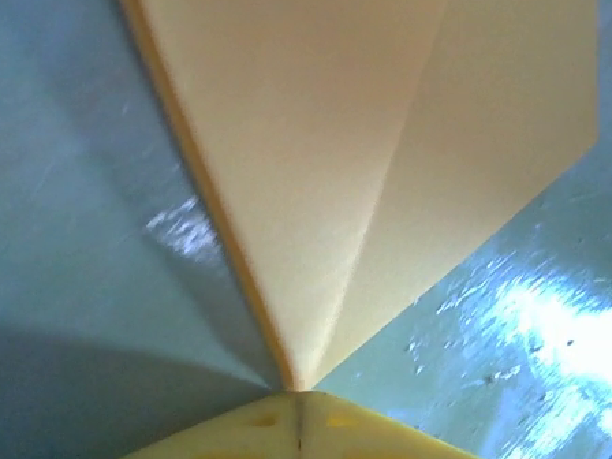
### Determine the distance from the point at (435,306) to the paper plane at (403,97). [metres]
Straight line: 0.045 metres.

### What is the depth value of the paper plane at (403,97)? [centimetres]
The camera is 8.9 centimetres from the paper plane at (403,97).

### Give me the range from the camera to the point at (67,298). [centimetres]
That's 6.5 centimetres.

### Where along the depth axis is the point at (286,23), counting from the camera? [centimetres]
About 7.2 centimetres.

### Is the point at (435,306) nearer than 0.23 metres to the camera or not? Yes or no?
Yes.

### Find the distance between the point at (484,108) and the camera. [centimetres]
10.3 centimetres, roughly.

